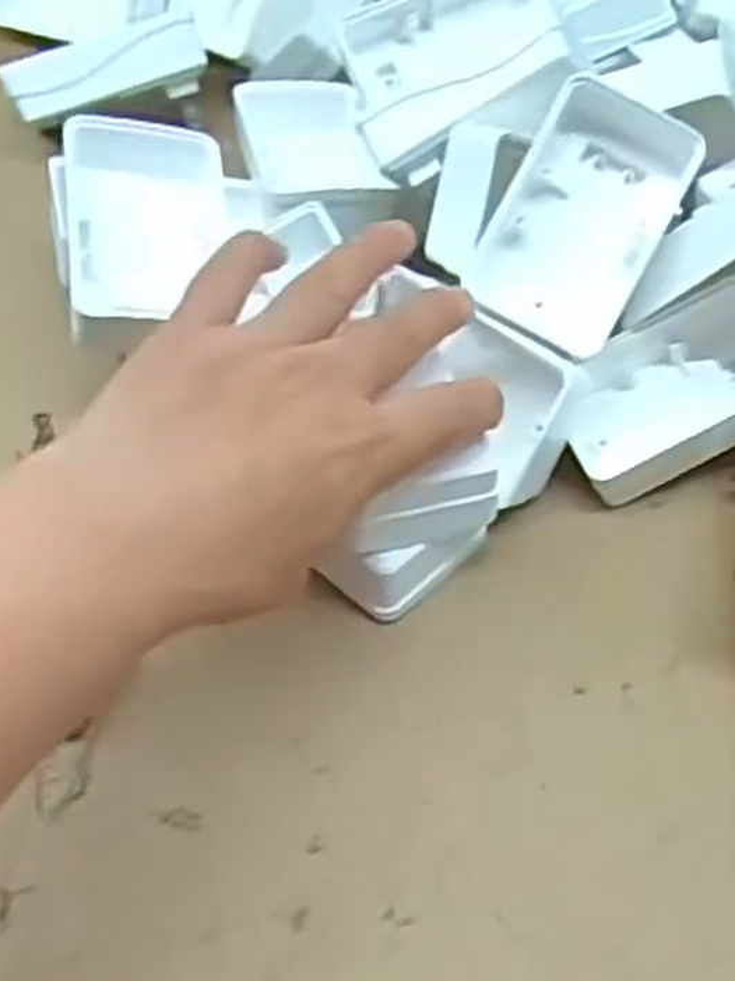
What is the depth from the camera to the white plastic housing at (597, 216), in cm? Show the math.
Edges: (645, 104), (521, 328)
True size across the view ≈ 9.3 cm
Apparent size = √((645 - 521)² + (328 - 104)²) = 256 px
Focal length ≈ 1110 px
Depth = focal length · true size / apparent size = 1110 · 9.3 / 256 = 40.3 cm
